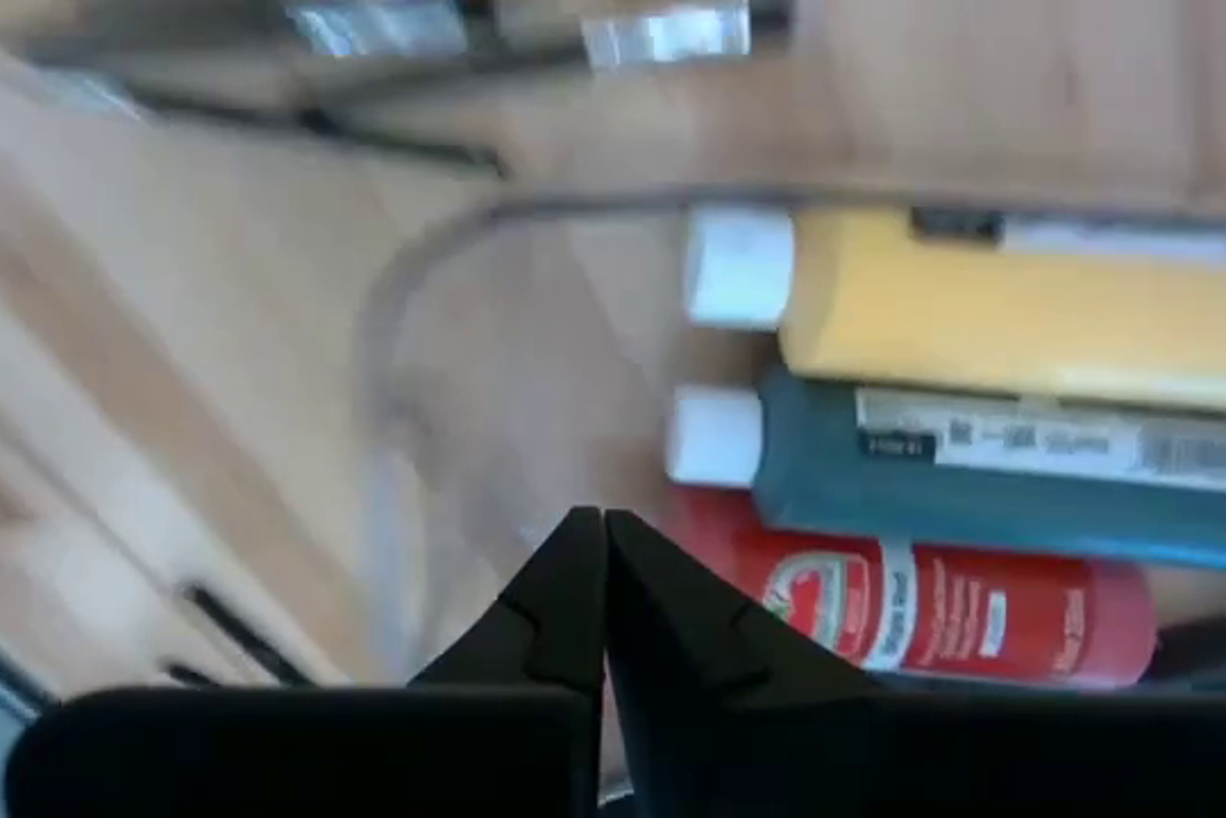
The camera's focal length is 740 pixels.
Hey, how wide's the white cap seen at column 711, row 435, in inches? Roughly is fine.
about 1 in
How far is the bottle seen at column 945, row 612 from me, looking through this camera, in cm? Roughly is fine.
about 20 cm
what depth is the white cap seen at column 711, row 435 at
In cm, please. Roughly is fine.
about 20 cm
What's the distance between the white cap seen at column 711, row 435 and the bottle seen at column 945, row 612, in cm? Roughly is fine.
about 8 cm
